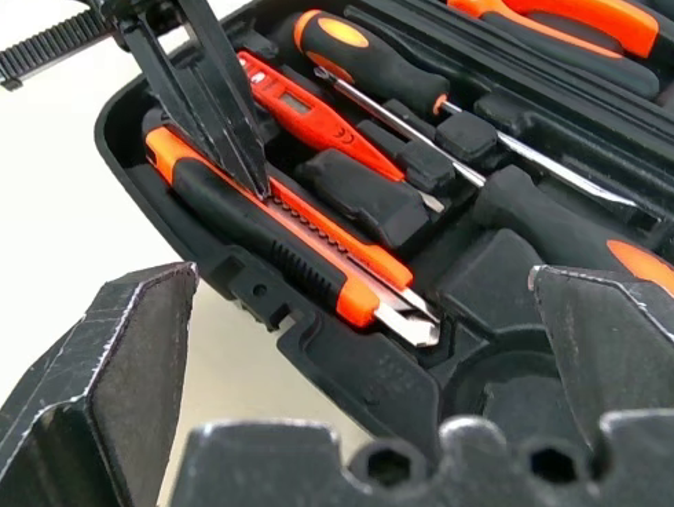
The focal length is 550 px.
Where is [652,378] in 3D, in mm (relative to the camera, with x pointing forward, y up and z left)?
(69, -16, -40)

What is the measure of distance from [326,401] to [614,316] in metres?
0.12

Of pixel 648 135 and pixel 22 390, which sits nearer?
pixel 22 390

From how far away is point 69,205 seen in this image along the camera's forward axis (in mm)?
236

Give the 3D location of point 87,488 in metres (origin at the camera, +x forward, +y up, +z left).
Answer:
(0.061, -0.027, 0.028)

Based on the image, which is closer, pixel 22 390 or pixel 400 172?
pixel 22 390

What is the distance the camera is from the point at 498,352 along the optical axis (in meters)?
0.17

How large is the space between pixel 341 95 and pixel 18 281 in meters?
0.15

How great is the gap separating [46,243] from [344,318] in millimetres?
137

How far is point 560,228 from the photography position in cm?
17.9

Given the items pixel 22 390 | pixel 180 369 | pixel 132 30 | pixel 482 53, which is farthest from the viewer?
pixel 482 53

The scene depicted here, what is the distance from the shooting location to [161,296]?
0.08 m

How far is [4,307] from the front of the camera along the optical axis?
0.691 feet

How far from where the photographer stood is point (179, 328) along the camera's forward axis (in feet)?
0.30

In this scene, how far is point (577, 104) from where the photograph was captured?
0.20 m

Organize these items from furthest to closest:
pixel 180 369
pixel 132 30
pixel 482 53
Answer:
pixel 482 53
pixel 132 30
pixel 180 369

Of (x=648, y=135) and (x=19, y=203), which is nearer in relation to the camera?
(x=648, y=135)

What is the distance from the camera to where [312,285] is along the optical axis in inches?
7.15

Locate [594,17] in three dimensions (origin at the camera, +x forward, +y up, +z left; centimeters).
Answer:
(23.7, 10.2, -11.2)

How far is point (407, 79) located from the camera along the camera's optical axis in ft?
0.75

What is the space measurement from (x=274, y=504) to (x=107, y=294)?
45 mm

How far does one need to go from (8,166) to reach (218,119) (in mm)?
128

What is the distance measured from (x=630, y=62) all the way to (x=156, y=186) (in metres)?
0.19
